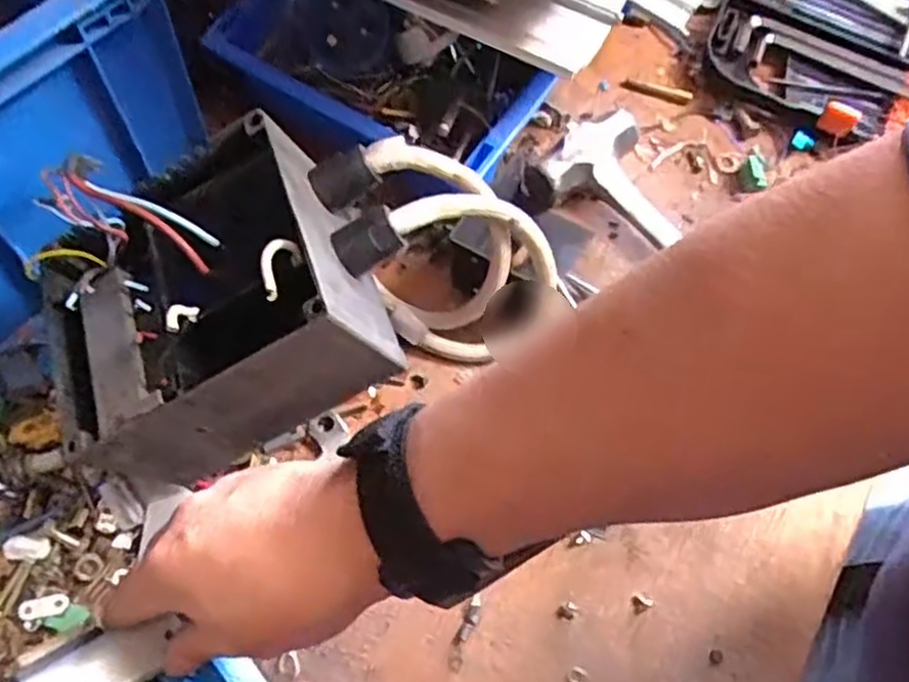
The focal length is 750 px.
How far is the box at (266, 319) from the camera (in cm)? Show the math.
Opposite edges: (53, 383), (553, 251)
True size ≈ 29.2 cm
Size in the image = √((553 - 53)² + (383 - 251)²) = 517 px
Depth = focal length · true size / size in the image = 750 · 29.2 / 517 = 42.4 cm
